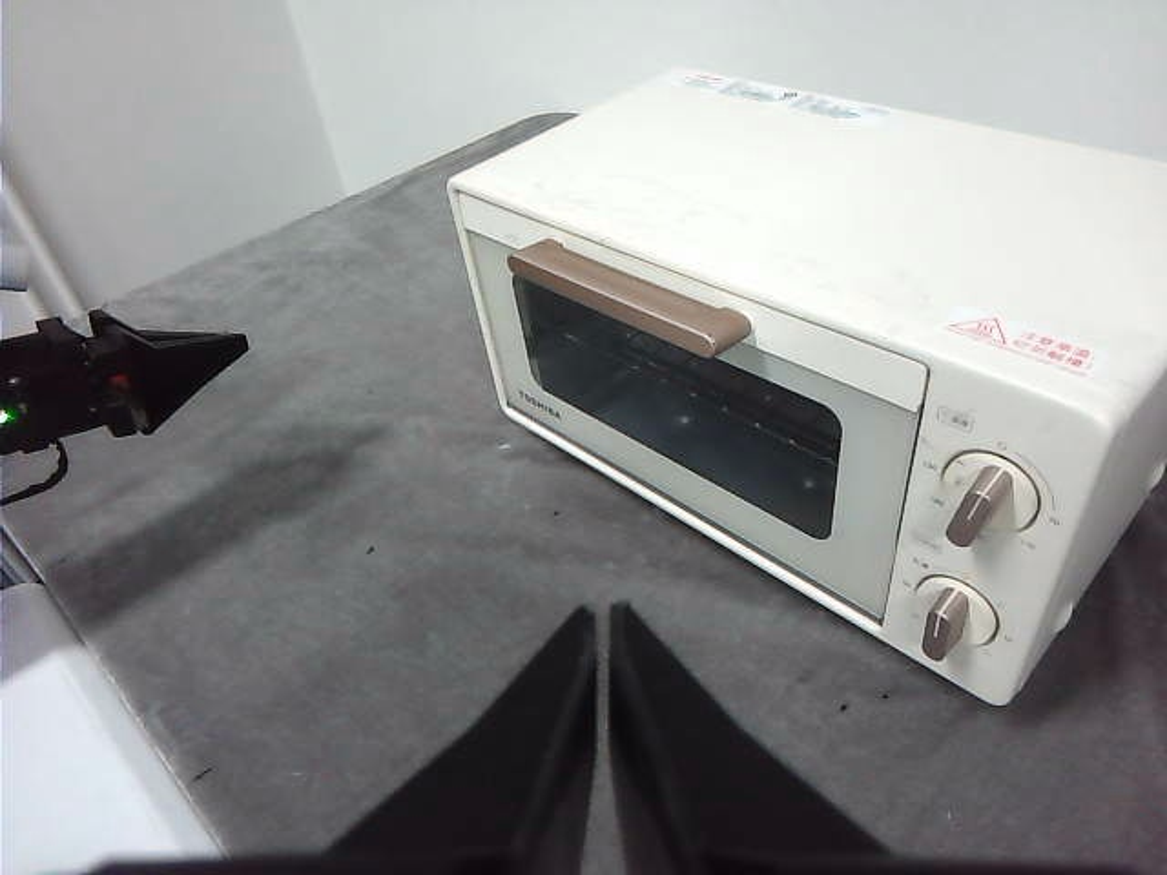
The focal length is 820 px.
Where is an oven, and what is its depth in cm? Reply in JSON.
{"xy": [803, 349], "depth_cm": 35.0}
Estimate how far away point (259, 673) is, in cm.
47.3
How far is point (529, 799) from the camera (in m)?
0.073
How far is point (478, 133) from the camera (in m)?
1.237
